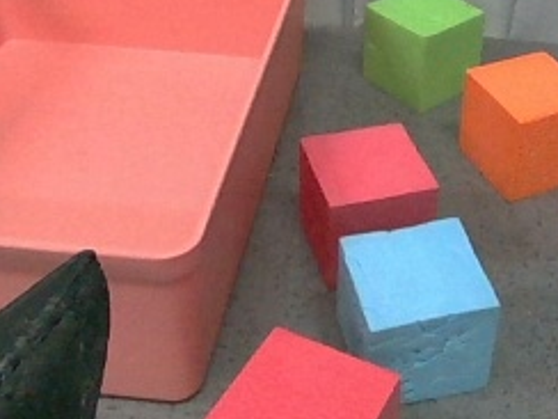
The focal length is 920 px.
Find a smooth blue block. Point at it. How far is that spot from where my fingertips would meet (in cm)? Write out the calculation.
Where the fingertips would meet: at (491, 287), depth ≈ 10.2 cm
Smooth blue block: at (417, 301), depth ≈ 40.4 cm
Ahead = object depth - fingertip depth = 40.4 - 10.2 = 30.2 cm
Right of the fingertips ≈ -0.2 cm
Down from the fingertips ≈ 6.1 cm
Straight-line distance = √(ahead² + right² + down²) = √(30.2² + (-0.2)² + 6.1²) = 30.8 cm
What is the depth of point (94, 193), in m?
0.540
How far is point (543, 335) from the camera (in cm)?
46.9
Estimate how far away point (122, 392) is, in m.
0.416
